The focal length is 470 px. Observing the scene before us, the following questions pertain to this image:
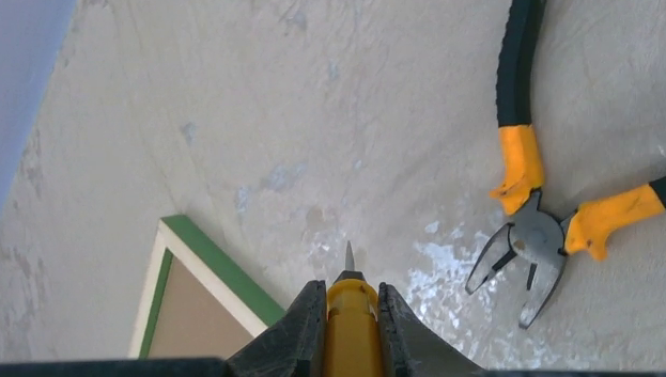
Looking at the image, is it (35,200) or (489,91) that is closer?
(489,91)

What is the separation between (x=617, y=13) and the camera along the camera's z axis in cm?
16.7

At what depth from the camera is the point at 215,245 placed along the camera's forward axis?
1.085ft

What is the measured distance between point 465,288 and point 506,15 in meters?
0.12

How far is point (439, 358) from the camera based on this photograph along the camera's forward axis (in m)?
0.08

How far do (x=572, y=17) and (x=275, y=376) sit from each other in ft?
0.57

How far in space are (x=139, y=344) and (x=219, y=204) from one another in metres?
0.15

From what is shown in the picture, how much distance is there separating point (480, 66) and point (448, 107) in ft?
0.07

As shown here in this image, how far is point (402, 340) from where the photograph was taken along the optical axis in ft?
0.30

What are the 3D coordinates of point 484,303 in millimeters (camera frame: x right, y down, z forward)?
(71, 54, 210)

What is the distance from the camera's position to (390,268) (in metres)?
0.24

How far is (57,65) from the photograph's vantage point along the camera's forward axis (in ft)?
1.48

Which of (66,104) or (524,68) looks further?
(66,104)

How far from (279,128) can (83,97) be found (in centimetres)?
24.2

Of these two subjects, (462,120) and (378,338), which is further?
(462,120)

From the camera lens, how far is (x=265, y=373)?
7.5cm

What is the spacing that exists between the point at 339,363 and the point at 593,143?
139 mm

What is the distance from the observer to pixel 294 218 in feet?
0.92

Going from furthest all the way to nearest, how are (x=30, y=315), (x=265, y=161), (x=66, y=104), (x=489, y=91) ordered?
(x=30, y=315), (x=66, y=104), (x=265, y=161), (x=489, y=91)

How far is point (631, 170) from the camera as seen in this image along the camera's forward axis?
0.552 ft

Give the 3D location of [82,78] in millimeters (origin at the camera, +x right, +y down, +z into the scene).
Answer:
(-218, -95, 422)

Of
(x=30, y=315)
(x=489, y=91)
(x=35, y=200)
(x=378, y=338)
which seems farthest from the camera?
(x=30, y=315)

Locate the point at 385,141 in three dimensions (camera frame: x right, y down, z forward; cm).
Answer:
(2.7, -2.3, 23.5)
